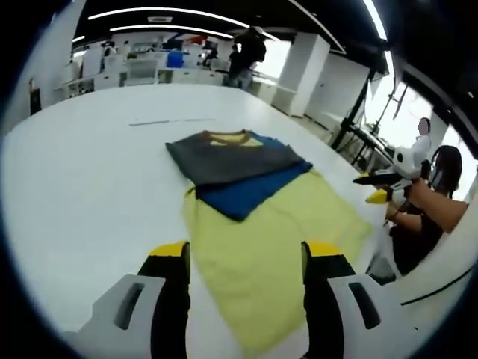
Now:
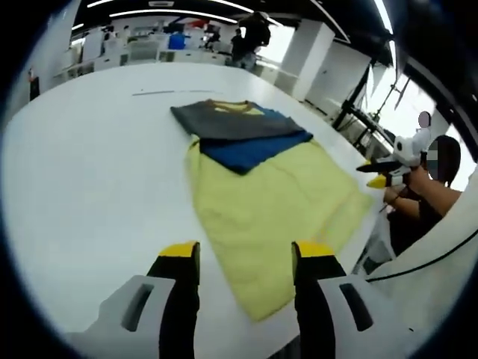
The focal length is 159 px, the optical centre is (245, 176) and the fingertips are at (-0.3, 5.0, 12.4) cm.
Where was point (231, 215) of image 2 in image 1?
[229, 265]
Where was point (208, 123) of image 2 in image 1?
[204, 163]
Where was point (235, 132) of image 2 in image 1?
[232, 173]
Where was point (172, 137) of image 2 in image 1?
[167, 180]
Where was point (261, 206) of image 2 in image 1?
[259, 253]
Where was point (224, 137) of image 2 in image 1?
[221, 181]
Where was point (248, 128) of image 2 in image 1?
[245, 165]
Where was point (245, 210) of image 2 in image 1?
[243, 260]
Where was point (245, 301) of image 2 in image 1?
[245, 339]
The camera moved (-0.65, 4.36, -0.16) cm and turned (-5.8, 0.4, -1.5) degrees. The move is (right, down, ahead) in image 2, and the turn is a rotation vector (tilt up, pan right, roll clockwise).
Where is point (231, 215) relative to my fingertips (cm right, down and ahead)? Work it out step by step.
Match in image 1: (229, 265)
Lens distortion: too large to triangulate
Depth: about 17.9 cm
Right of the camera = (x - centre x) * depth / focal length = (231 - 245) * 17.9 / 159 = -1.6 cm
Down from the camera = (y - centre y) * depth / focal length = (215 - 176) * 17.9 / 159 = 4.4 cm
From the fingertips = (right, down, depth) - fingertips = (-1.6, 4.4, 17.9) - (-0.3, 5.0, 12.4) = (-1.3, -0.6, 5.5) cm
If I closed now, would that point be between the fingertips? no
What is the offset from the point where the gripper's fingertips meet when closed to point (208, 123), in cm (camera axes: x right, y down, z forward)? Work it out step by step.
Match in image 1: (204, 163)
Lens distortion: too large to triangulate
Depth: about 28.2 cm
Right of the camera: about -7.1 cm
Down from the camera: about -10.1 cm
From the fingertips = (right, down, depth) - fingertips = (-7.1, -10.1, 28.2) - (-0.3, 5.0, 12.4) = (-6.8, -15.1, 15.8) cm
If I closed now, would that point be between the fingertips? no
